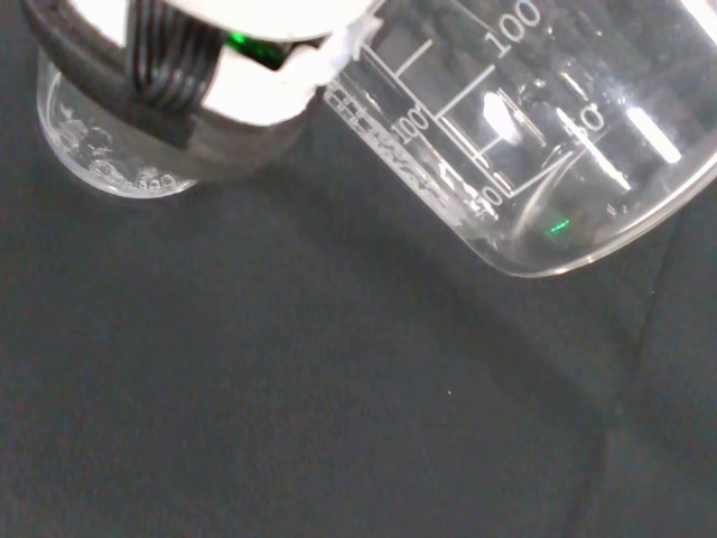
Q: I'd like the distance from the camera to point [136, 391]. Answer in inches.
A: Point [136, 391] is at a depth of 9.1in.
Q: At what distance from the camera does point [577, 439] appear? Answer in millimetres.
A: The distance from the camera to point [577, 439] is 311mm.
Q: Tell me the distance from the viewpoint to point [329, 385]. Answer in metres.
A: In camera coordinates, point [329, 385] has a depth of 0.263m.
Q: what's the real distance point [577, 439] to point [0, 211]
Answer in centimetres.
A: The vector from point [577, 439] to point [0, 211] has a length of 25.1cm.
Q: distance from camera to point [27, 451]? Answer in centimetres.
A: Along the camera's viewing axis, point [27, 451] is 21.4cm out.
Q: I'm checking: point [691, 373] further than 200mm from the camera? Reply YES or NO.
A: YES
